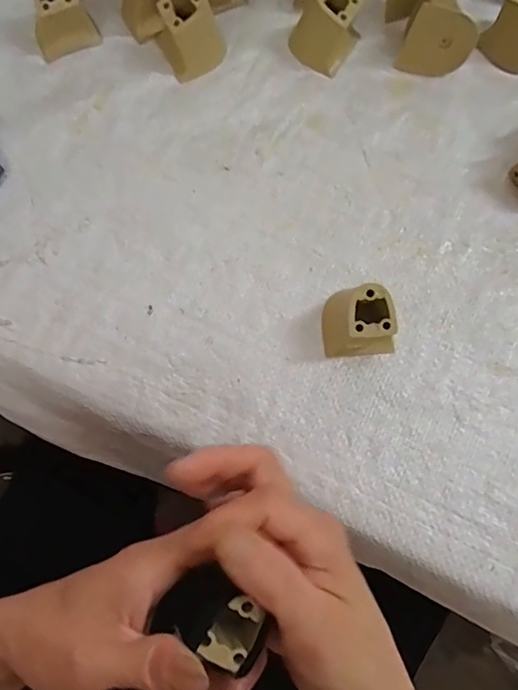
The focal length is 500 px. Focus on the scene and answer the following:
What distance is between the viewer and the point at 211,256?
1.111ft

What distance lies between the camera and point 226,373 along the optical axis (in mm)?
313

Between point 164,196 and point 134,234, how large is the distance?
3.4 cm

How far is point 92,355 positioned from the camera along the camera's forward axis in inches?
12.26

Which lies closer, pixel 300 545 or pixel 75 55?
pixel 300 545

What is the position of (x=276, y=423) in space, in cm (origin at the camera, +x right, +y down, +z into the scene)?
(1.1, 5.0, 30.6)

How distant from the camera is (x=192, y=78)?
380 millimetres

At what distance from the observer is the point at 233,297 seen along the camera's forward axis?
330mm

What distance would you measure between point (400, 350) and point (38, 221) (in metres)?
0.255

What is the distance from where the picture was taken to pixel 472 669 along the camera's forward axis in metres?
0.899

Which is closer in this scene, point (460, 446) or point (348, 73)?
point (460, 446)

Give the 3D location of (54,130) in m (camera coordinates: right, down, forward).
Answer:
(-0.144, -0.149, 0.356)

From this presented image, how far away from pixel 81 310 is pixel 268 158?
16.7 cm

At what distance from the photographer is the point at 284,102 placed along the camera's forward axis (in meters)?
0.373

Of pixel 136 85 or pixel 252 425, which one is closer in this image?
pixel 252 425

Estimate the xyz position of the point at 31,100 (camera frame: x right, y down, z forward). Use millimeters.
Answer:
(-163, -173, 363)

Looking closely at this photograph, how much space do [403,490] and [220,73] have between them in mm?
319

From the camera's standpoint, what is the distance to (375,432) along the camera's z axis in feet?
1.010

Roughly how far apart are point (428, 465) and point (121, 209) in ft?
0.855

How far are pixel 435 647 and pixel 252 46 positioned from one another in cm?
99.5

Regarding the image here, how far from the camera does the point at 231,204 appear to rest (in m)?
0.352

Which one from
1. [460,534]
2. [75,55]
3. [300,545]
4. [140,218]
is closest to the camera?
[300,545]

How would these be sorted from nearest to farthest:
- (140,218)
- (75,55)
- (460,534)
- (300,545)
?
(300,545), (460,534), (140,218), (75,55)
